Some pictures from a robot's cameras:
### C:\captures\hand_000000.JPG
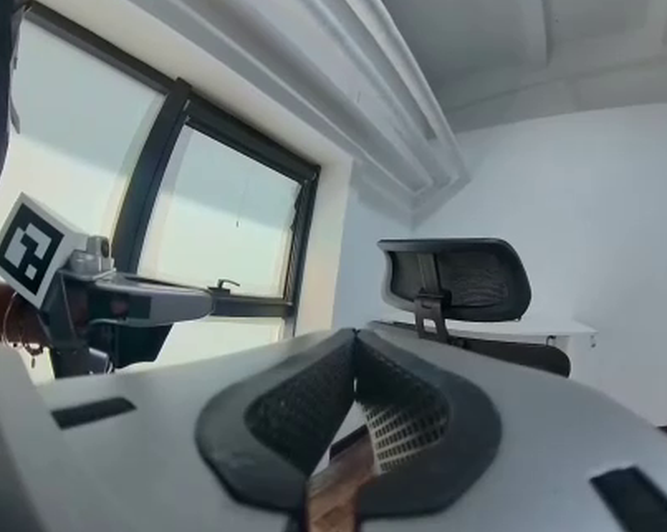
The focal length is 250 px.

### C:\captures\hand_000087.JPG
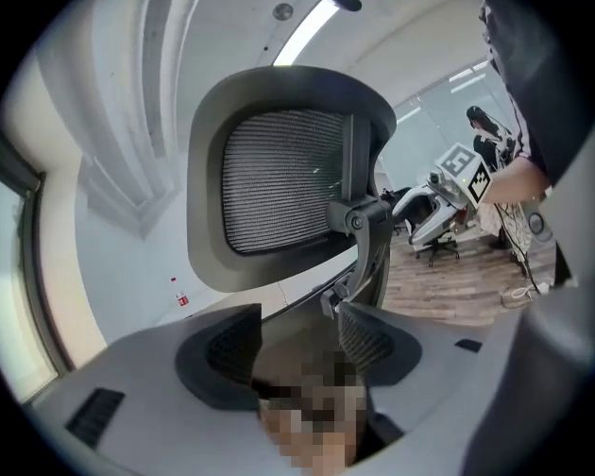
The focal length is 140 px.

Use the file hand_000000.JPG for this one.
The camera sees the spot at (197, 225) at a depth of 1066 mm.
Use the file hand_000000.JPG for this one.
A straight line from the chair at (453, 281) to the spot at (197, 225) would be 1064 mm long.
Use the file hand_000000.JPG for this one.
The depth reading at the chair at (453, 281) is 458 mm.
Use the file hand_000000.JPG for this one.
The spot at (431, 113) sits 1112 mm from the camera.
